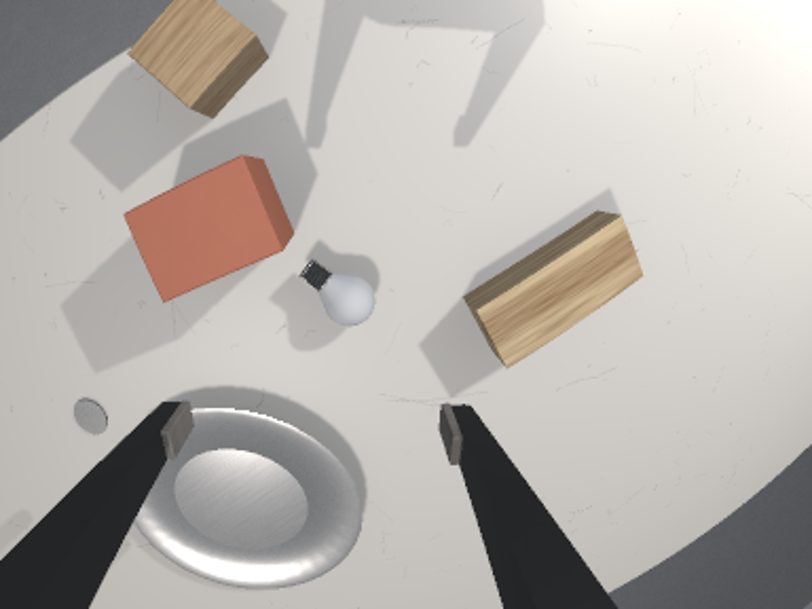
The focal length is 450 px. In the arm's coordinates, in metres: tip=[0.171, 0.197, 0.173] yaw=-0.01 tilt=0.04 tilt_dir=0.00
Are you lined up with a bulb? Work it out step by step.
Bulb: pixel (341, 294)
Going straight down, the gripper lands at: (323, 293)
Gap right in the image ~ 0.008 m
Gap up in the image ~ 0.001 m
Image right, in the arm's axes = (cos(yaw), sin(yaw)) = (cos(-0.01), sin(-0.01)) = (1.000, -0.010)
Image up, in the arm's axes = (-sin(yaw), cos(yaw)) = (0.010, 1.000)
Move = gap right * image right + gap up * image up = 0.008 * (1.000, -0.010) + 0.001 * (0.010, 1.000) = (0.008, 0.001) m
New position = tip + move = (0.171, 0.197) + (0.008, 0.001) = (0.179, 0.198) m
Length of the move = sqrt(0.008**2 + 0.001**2) = 0.008 m
Lined up (within 0.02 m)? 0.008 < 0.02, so yes
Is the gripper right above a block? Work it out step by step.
Block: pixel (210, 227)
Going straight down, the gripper lands at: (323, 293)
Gap right in the image ~ -0.043 m
Gap up in the image ~ 0.038 m
Image right, in the arm's axes = (cos(yaw), sin(yaw)) = (cos(-0.01), sin(-0.01)) = (1.000, -0.010)
Image up, in the arm's axes = (-sin(yaw), cos(yaw)) = (0.010, 1.000)
Move = gap right * image right + gap up * image up = -0.043 * (1.000, -0.010) + 0.038 * (0.010, 1.000) = (-0.043, 0.038) m
New position = tip + move = (0.171, 0.197) + (-0.043, 0.038) = (0.128, 0.235) m
Length of the move = sqrt((-0.043)**2 + 0.038**2) = 0.057 m
Lined up (within 0.02 m)? 0.057 >= 0.02, so no
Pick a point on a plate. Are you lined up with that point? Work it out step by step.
Plate: pixel (252, 504)
Going straight down, the gripper lands at: (323, 293)
Gap right in the image ~ -0.051 m
Gap up in the image ~ -0.144 m
Image right, in the arm's axes = (cos(yaw), sin(yaw)) = (cos(-0.01), sin(-0.01)) = (1.000, -0.010)
Image up, in the arm's axes = (-sin(yaw), cos(yaw)) = (0.010, 1.000)
Move = gap right * image right + gap up * image up = -0.051 * (1.000, -0.010) + (-0.144) * (0.010, 1.000) = (-0.052, -0.143) m
New position = tip + move = (0.171, 0.197) + (-0.052, -0.143) = (0.119, 0.054) m
Length of the move = sqrt((-0.052)**2 + (-0.143)**2) = 0.152 m
Lined up (within 0.02 m)? 0.152 >= 0.02, so no
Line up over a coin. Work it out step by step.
Coin: pixel (89, 415)
Going straight down, the gripper lands at: (323, 293)
Gap right in the image ~ -0.153 m
Gap up in the image ~ -0.084 m
Image right, in the arm's axes = (cos(yaw), sin(yaw)) = (cos(-0.01), sin(-0.01)) = (1.000, -0.010)
Image up, in the arm's axes = (-sin(yaw), cos(yaw)) = (0.010, 1.000)
Move = gap right * image right + gap up * image up = -0.153 * (1.000, -0.010) + (-0.084) * (0.010, 1.000) = (-0.154, -0.082) m
New position = tip + move = (0.171, 0.197) + (-0.154, -0.082) = (0.017, 0.115) m
Length of the move = sqrt((-0.154)**2 + (-0.082)**2) = 0.174 m
Already lined up (within 0.02 m)? 0.174 >= 0.02, so no
